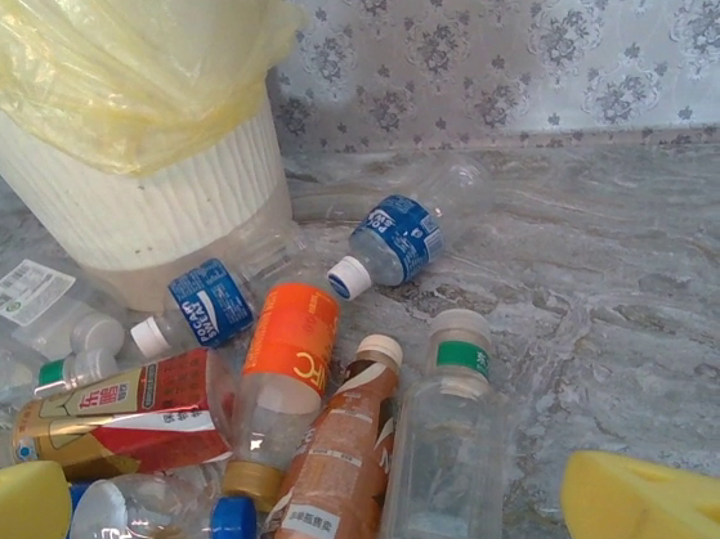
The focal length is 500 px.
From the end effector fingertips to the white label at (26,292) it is 17.4 inches.
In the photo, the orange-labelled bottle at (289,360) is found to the left of the gripper.
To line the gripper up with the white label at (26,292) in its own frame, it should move 10.1 inches left and 4.8 inches down.
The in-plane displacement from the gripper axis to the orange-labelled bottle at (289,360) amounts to 0.5 inches left and 4.3 inches down.
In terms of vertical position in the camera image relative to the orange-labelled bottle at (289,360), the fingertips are further down.
